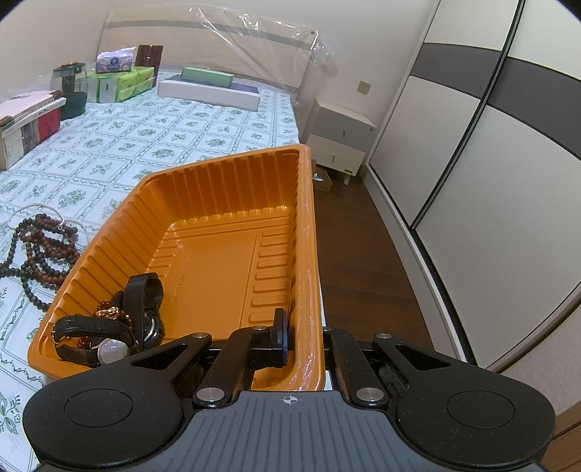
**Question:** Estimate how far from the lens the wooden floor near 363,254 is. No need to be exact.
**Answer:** 53 in.

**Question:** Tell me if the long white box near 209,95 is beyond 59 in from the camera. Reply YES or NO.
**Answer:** NO.

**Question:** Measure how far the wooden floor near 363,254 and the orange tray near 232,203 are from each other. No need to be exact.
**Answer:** 44 in.

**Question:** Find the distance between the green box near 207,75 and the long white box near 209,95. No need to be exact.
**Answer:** 5 in.

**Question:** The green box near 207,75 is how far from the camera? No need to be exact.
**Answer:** 32 in.

